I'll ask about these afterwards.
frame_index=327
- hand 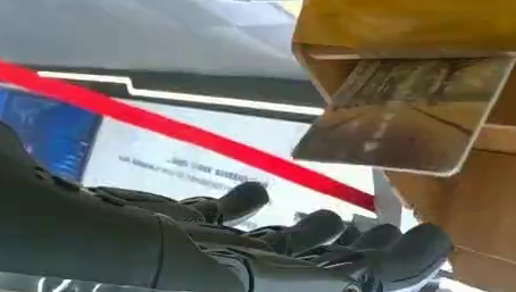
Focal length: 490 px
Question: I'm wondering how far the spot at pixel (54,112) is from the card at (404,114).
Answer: 5.76 metres

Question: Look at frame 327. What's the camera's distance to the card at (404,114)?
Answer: 0.13 metres

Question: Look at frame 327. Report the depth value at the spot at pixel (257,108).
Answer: 3.89 metres

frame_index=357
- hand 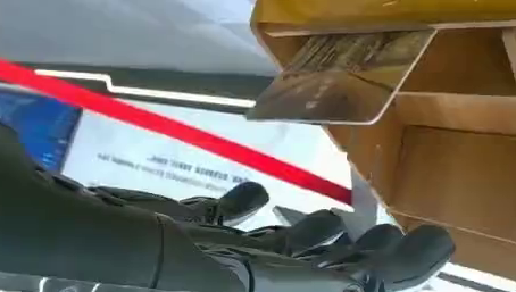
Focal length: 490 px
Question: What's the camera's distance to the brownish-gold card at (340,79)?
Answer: 0.15 metres

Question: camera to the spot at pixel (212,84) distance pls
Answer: 4.15 metres

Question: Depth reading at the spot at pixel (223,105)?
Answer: 4.03 metres

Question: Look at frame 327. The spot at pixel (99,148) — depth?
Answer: 5.23 metres

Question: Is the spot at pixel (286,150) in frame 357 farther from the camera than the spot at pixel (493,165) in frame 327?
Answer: Yes

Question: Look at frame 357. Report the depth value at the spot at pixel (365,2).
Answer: 0.15 metres

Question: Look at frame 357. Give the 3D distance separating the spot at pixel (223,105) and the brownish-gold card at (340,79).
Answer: 3.91 metres

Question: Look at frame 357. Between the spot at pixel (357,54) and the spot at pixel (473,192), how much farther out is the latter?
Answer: 0.08 metres

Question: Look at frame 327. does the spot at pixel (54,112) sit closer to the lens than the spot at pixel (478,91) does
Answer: No

